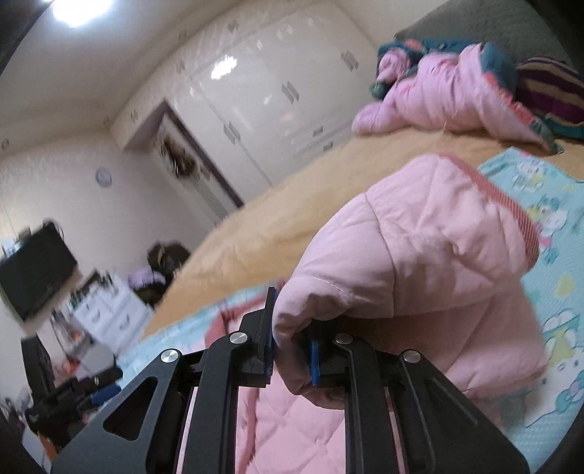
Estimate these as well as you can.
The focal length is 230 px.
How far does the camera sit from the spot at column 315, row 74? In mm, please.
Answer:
about 1941 millimeters
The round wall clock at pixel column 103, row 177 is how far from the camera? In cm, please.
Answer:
about 192.8 centimeters
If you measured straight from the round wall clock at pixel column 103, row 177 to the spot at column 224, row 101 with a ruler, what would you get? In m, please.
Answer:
about 1.730 meters
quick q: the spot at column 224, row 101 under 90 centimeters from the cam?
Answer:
no
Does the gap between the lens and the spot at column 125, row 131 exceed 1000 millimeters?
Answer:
yes
